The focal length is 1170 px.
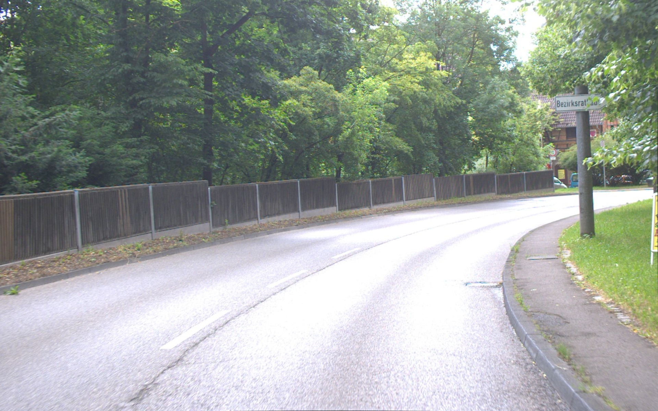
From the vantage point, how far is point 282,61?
103 ft

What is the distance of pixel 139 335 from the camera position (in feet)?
37.7

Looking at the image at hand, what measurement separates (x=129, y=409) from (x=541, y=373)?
11.5ft

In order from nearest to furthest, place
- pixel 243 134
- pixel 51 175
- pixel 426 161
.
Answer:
pixel 51 175 → pixel 243 134 → pixel 426 161

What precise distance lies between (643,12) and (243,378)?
4511 mm

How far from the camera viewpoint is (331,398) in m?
8.34

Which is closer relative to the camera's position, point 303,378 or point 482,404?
point 482,404

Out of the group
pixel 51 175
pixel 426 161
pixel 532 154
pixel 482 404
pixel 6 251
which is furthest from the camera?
pixel 532 154

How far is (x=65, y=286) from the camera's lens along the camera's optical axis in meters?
16.6

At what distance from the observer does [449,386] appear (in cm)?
891

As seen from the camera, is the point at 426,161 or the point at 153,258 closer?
the point at 153,258

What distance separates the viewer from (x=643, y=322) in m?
11.4

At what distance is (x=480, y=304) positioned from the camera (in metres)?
14.9

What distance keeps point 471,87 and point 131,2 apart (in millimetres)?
29693

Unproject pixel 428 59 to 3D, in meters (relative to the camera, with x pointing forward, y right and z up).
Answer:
(45.82, 3.96, 5.49)

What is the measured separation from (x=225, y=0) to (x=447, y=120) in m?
26.0

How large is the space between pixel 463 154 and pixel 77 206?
40428mm

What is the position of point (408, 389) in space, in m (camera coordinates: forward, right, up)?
(8.68, 0.61, -1.39)

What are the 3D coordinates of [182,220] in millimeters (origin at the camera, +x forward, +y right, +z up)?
(25110, -3088, -399)

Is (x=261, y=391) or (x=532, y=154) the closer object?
(x=261, y=391)

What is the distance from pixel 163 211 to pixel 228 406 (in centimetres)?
1637

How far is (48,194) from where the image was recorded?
724 inches

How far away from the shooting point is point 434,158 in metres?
51.2
